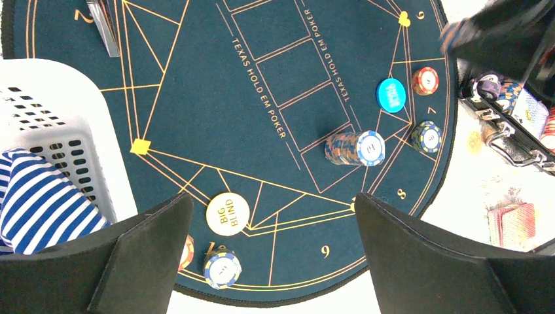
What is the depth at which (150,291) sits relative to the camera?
9.9 centimetres

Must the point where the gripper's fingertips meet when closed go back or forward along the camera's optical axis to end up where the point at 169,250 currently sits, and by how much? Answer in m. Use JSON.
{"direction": "back", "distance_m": 0.033}

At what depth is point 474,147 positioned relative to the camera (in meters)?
0.486

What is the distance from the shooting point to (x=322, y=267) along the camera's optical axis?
0.378 metres

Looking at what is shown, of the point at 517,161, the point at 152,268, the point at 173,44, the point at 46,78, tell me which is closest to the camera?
the point at 152,268

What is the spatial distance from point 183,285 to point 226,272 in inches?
2.06

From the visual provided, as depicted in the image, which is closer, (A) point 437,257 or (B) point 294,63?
(A) point 437,257

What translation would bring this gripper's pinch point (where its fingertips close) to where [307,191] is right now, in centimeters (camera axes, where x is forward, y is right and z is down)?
(22.1, 4.0, 2.2)

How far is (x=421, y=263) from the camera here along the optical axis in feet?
0.269

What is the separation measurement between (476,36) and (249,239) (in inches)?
13.53

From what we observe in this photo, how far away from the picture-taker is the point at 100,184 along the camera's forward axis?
0.280 metres

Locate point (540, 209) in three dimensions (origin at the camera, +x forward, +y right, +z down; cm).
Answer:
(55.1, 51.7, 9.8)

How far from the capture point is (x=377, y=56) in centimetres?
40.8

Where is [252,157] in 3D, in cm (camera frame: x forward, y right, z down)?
(34.4, -3.2, -0.2)

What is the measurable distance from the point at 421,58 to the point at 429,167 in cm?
17.1

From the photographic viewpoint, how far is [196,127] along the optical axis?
1.052 feet

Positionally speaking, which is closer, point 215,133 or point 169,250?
point 169,250

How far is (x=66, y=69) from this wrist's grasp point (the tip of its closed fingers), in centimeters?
17.0

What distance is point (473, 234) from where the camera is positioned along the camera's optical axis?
487mm

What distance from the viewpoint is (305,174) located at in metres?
0.369

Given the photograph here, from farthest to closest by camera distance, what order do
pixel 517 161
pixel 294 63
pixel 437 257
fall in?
pixel 517 161 → pixel 294 63 → pixel 437 257

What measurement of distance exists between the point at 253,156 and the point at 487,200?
43.9 cm

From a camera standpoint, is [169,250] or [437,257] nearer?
[437,257]

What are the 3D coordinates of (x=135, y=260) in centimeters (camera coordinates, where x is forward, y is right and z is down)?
(8.9, -4.6, 3.2)

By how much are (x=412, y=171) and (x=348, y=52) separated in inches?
8.00

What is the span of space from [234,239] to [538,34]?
1.222ft

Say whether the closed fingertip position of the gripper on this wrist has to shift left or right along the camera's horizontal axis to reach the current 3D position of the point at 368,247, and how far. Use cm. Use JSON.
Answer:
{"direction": "right", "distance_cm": 4.4}
